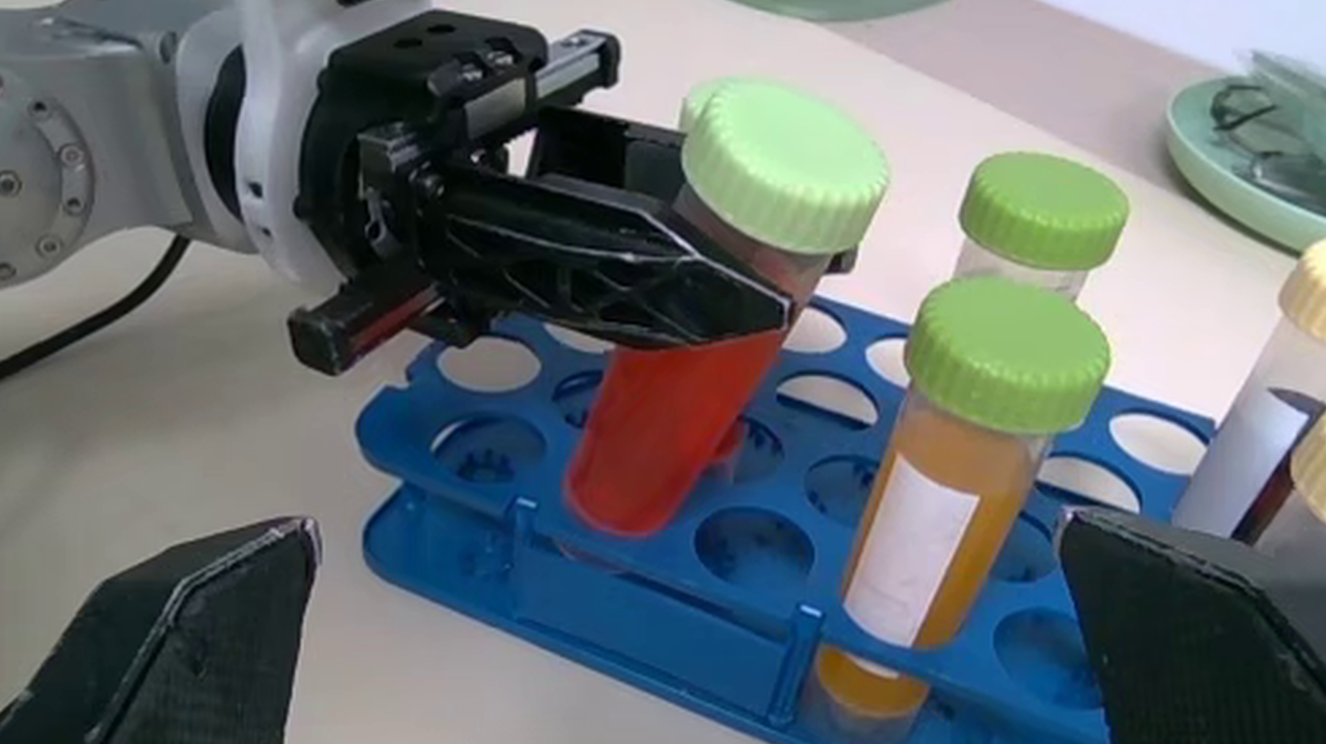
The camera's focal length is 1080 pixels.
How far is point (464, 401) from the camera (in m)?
0.277
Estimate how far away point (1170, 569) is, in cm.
8.3
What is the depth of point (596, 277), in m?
0.192
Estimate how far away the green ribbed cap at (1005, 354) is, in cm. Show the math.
Actual size ≈ 3.2 cm
Edge pixels: (916, 324), (1098, 385)
Size in the image = √((1098 − 916)² + (385 − 324)²) = 192 px
Depth = focal length × actual size / size in the image = 1080 × 3.2 / 192 = 18.0 cm
